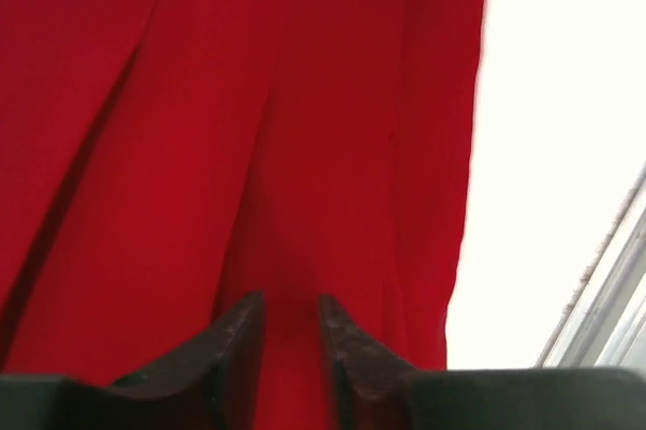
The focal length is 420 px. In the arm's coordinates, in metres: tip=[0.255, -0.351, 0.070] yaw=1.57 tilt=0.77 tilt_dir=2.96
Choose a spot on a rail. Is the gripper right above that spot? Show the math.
Rail: pixel (603, 292)
Spot straight below the gripper: (282, 288)
Error right in the picture ≈ 0.197 m
Error up in the picture ≈ -0.022 m
Picture right, in the arm's axes = (cos(yaw), sin(yaw)) = (cos(1.57), sin(1.57)) = (0.001, 1.000)
Picture up, in the arm's axes = (-sin(yaw), cos(yaw)) = (-1.000, 0.001)
Move = error right · picture right + error up · picture up = 0.197 · (0.001, 1.000) + (-0.022) · (-1.000, 0.001) = (0.022, 0.197) m
New position = tip + move = (0.255, -0.351) + (0.022, 0.197) = (0.277, -0.154) m
Distance to move = √(0.022² + 0.197²) = 0.198 m
Lined up (within 0.02 m)? 0.198 ≥ 0.02, so no
